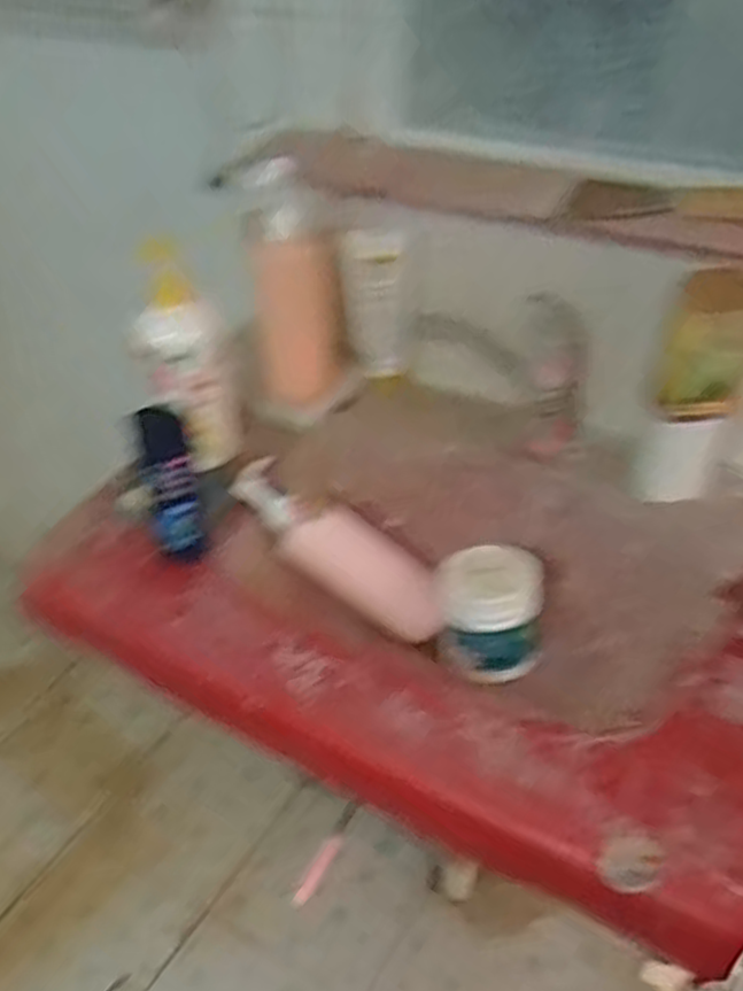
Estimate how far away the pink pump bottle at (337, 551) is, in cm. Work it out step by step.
Endpoints: (235, 477), (442, 627)
Physical size ≈ 27.3 cm
Apparent size = √((442 − 235)² + (627 − 477)²) = 256 px
Focal length ≈ 860 px
Depth = focal length × physical size / apparent size = 860 × 27.3 / 256 = 91.7 cm
